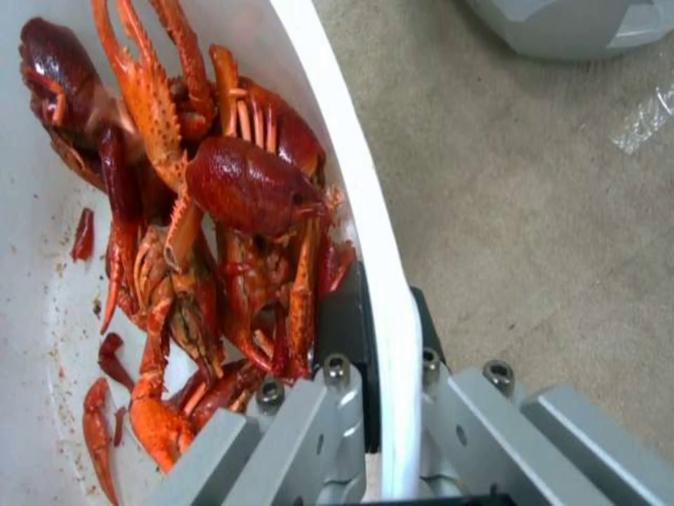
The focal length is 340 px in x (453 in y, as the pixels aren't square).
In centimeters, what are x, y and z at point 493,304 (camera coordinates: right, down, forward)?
(30.9, 7.0, 67.6)

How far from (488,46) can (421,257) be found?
0.335 m

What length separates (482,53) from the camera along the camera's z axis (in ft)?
2.173

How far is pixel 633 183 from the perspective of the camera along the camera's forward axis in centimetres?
57.8

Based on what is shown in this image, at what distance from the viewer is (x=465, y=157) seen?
68.8 cm

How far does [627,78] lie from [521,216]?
0.233 metres

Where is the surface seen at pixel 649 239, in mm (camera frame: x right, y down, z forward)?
(524, -22, 572)

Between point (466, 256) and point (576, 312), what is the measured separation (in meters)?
0.201

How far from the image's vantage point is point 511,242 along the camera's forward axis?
0.657 m

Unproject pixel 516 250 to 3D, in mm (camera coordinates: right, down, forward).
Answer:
(344, -9, 654)

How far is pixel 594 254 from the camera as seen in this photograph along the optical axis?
60.2 centimetres

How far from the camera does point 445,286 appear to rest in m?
0.714

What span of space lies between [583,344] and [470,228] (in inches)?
9.86

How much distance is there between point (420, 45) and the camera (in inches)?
27.84

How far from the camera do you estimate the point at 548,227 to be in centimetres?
63.0

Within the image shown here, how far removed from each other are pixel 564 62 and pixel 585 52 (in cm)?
5.8

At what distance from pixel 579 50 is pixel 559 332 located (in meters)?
0.364

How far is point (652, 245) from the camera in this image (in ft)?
1.871
